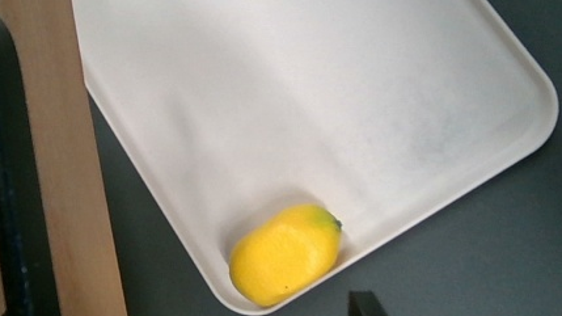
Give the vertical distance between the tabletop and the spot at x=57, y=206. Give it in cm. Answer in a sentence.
It's 19.7 centimetres up.
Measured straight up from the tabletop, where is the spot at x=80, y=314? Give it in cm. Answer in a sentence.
Its height is 19.7 centimetres.
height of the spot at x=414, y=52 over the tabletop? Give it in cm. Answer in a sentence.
Its height is 0.0 centimetres.
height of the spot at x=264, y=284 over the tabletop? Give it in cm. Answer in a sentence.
It's 4.4 centimetres up.
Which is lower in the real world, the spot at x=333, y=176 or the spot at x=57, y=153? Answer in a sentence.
The spot at x=333, y=176 is lower.
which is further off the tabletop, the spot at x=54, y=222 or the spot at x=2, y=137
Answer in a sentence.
It's the spot at x=2, y=137.
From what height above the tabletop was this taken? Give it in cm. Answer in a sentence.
It's 37.0 centimetres up.
